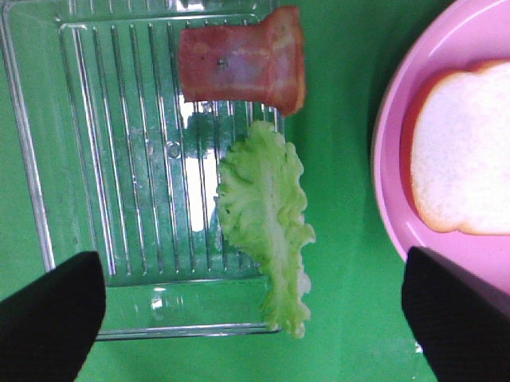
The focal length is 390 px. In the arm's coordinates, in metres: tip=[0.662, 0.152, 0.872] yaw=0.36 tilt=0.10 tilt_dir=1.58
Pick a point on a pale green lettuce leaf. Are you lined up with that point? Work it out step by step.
Pale green lettuce leaf: pixel (267, 216)
Going straight down, the gripper lands at: (242, 169)
Gap right in the picture ≈ 0.015 m
Gap up in the picture ≈ -0.028 m
Picture right, in the arm's axes = (cos(yaw), sin(yaw)) = (cos(0.36), sin(0.36)) = (0.936, 0.352)
Picture up, in the arm's axes = (-sin(yaw), cos(yaw)) = (-0.352, 0.936)
Move = gap right × picture right + gap up × picture up = 0.015 × (0.936, 0.352) + (-0.028) × (-0.352, 0.936) = (0.024, -0.021) m
Target = tip + move = (0.662, 0.152) + (0.024, -0.021) = (0.686, 0.131) m
Length of the move = √(0.024² + (-0.021)²) = 0.032 m
Lined up (within 0.02 m)? 0.032 ≥ 0.02, so no
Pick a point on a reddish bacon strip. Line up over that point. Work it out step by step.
Reddish bacon strip: pixel (240, 64)
Going straight down, the gripper lands at: (242, 169)
Gap right in the picture ≈ -0.002 m
Gap up in the picture ≈ 0.062 m
Picture right, in the arm's axes = (cos(yaw), sin(yaw)) = (cos(0.36), sin(0.36)) = (0.936, 0.352)
Picture up, in the arm's axes = (-sin(yaw), cos(yaw)) = (-0.352, 0.936)
Move = gap right × picture right + gap up × picture up = -0.002 × (0.936, 0.352) + 0.062 × (-0.352, 0.936) = (-0.024, 0.057) m
Target = tip + move = (0.662, 0.152) + (-0.024, 0.057) = (0.638, 0.209) m
Length of the move = √((-0.024)² + 0.057²) = 0.062 m
Lined up before moving (within 0.02 m)? 0.062 ≥ 0.02, so no
